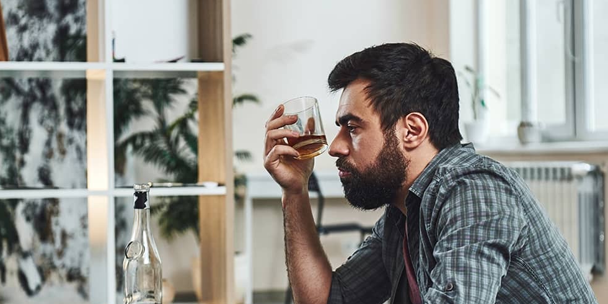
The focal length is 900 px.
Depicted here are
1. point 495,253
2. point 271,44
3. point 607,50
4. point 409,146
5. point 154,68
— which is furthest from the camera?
point 271,44

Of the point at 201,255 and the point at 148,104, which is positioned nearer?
the point at 201,255

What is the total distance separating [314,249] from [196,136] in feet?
11.0

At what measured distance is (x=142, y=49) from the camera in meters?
3.40

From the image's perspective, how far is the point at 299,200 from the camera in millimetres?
1775

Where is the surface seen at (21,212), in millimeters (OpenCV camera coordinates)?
(-1376, 294, 4379)

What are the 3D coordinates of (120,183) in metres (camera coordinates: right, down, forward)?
(-0.97, 0.17, 4.77)

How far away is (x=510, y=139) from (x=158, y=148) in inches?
77.5

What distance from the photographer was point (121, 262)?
15.0ft

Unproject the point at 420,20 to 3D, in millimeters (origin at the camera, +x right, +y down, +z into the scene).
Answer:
(734, -826, 5705)

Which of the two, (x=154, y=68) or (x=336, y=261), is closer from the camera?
(x=154, y=68)

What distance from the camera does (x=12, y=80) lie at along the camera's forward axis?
4459 millimetres

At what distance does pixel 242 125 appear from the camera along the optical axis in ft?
17.8

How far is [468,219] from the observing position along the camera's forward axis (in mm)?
1302

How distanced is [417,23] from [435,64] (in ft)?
13.9

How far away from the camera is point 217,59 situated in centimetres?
313

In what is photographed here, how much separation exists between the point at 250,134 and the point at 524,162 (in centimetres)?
165

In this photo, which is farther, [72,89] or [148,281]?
[72,89]

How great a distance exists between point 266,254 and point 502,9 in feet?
6.62

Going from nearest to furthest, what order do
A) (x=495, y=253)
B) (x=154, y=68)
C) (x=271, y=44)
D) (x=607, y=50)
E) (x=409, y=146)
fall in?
(x=495, y=253), (x=409, y=146), (x=154, y=68), (x=607, y=50), (x=271, y=44)

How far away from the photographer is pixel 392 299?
1625mm

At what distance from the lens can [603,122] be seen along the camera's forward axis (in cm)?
448

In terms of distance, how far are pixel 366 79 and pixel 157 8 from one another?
192 cm
